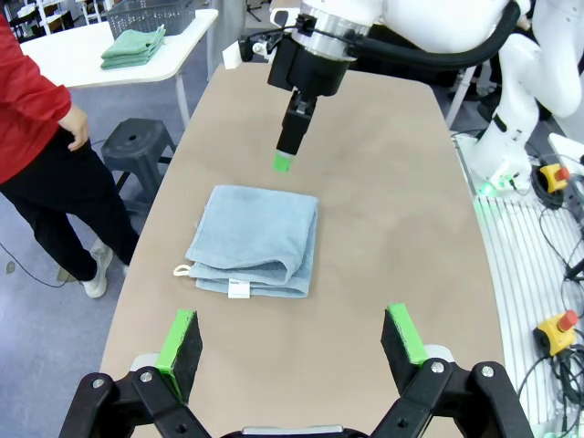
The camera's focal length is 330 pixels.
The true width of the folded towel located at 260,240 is 19.3 centimetres.
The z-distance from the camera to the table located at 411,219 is 55.8 centimetres.
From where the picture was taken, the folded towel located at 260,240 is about 52.0 centimetres away.
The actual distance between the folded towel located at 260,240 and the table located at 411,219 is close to 26.5 centimetres.
